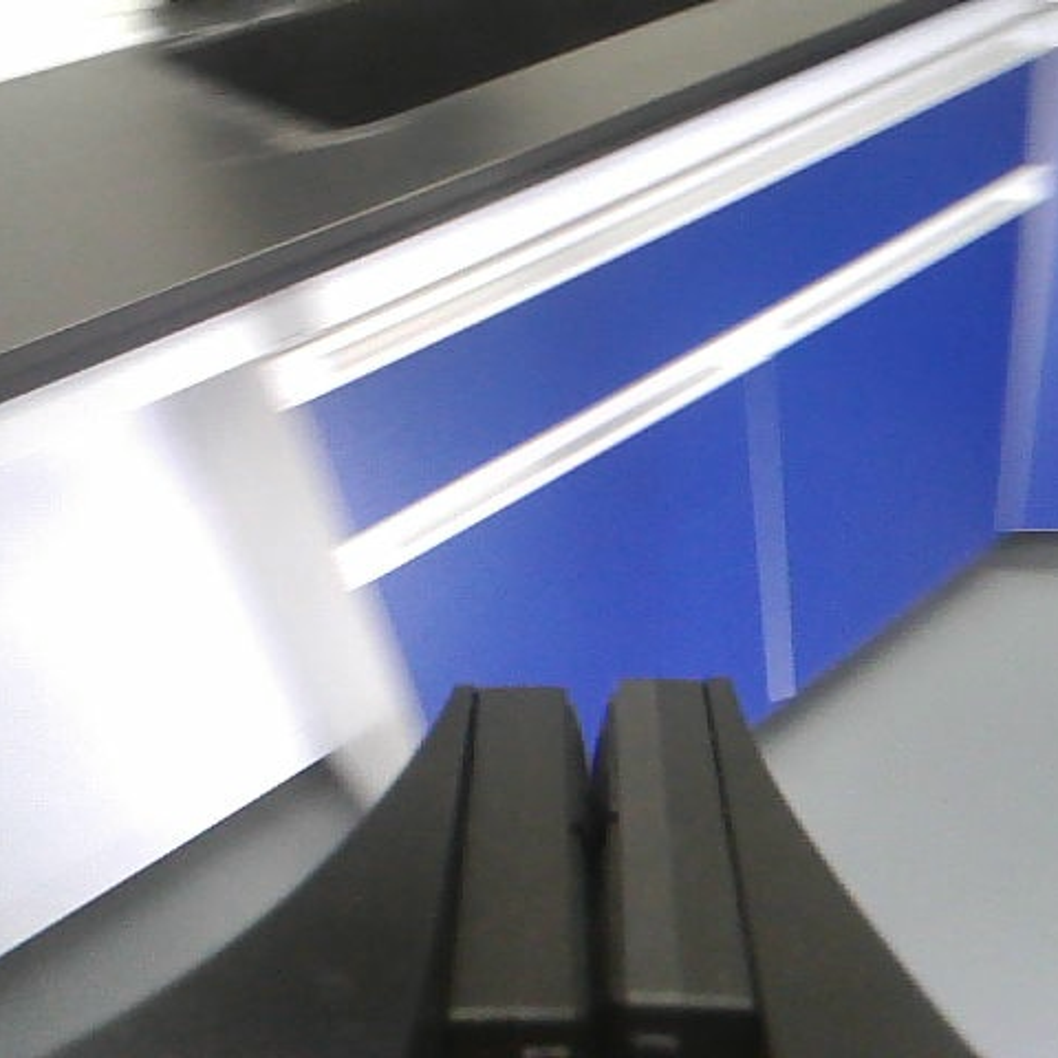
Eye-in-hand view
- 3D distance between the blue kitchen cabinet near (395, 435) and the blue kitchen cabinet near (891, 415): 50.1 centimetres
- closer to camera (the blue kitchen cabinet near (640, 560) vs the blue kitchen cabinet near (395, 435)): The blue kitchen cabinet near (395, 435)
